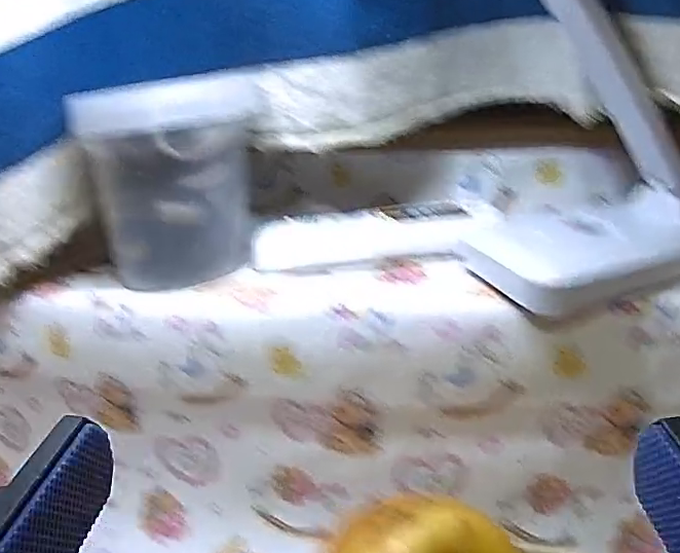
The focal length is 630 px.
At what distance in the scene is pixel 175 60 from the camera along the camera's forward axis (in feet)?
1.176

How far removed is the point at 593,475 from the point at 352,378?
0.131 m

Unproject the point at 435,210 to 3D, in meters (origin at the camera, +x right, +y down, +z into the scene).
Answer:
(0.054, -0.038, 0.356)

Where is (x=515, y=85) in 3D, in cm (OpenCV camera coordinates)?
(10.5, -11.4, 35.7)

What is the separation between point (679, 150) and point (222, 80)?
249 millimetres

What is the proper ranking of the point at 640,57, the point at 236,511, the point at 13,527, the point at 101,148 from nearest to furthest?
the point at 13,527 < the point at 640,57 < the point at 101,148 < the point at 236,511

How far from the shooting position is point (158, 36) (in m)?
0.354

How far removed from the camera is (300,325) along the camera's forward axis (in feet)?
0.970

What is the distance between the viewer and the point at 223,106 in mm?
298

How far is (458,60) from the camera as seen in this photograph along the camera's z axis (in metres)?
0.342

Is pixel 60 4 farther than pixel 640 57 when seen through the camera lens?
Yes

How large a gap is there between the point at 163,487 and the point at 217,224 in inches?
6.12

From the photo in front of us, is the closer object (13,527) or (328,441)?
(13,527)

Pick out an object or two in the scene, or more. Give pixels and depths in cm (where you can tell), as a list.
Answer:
- lidded clear tub [167, 191]
- white remote [363, 238]: 33.7 cm
- lit white desk lamp [599, 253]: 26.8 cm

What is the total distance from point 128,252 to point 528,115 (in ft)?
0.826

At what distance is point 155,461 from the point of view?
0.340 meters

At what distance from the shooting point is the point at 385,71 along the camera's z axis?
1.039 feet

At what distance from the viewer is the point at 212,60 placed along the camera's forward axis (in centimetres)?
35.3
